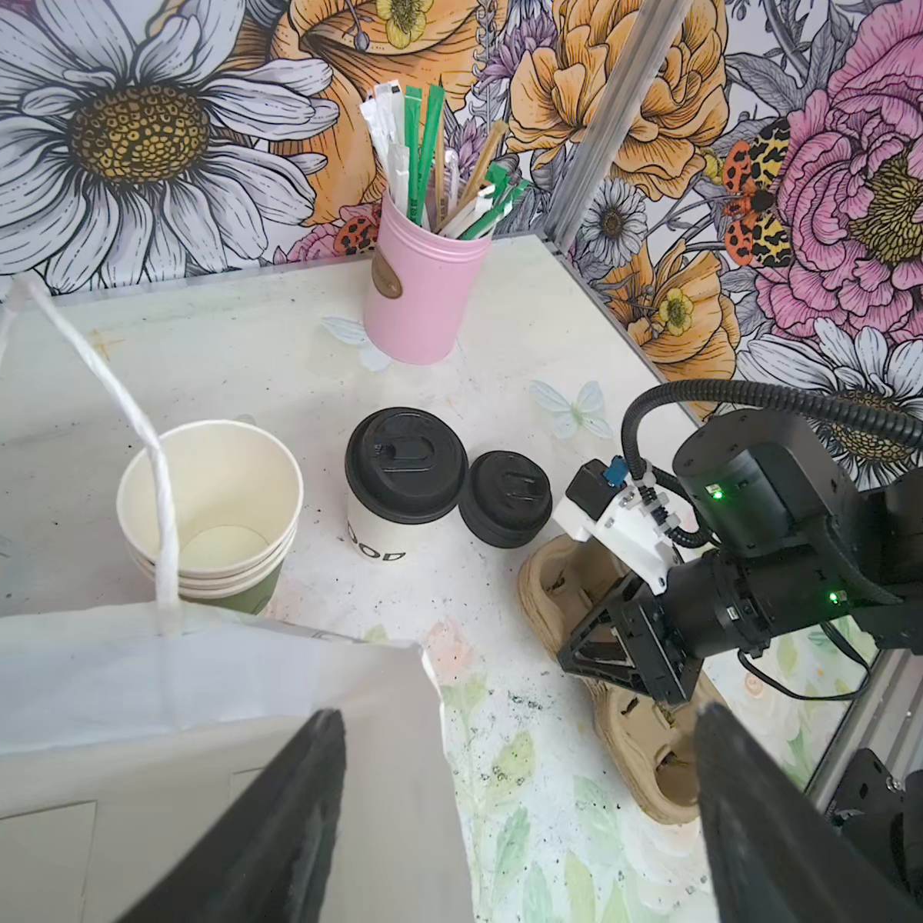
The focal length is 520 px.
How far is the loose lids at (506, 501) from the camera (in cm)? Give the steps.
True span ≈ 8.7 cm
Edge pixels: (492, 545), (522, 455)
Apparent span = √((522 − 492)² + (545 − 455)²) = 95 px
Depth = focal length × true span ÷ apparent span = 520 × 8.7 ÷ 95 = 47.6 cm
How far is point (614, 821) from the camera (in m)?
0.41
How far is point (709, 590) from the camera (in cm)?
32.0
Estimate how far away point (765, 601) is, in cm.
30.1
